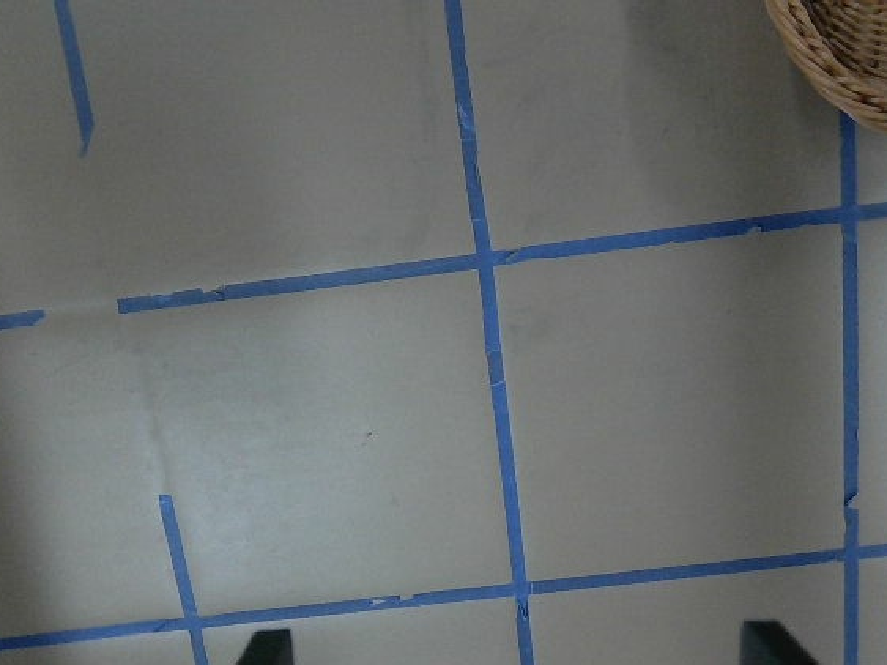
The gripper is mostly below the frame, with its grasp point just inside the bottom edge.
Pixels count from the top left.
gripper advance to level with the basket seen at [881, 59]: 12.0 inches
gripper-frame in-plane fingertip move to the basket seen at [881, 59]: right: 9.5 inches; up: 8.6 inches
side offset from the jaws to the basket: right: 9.5 inches
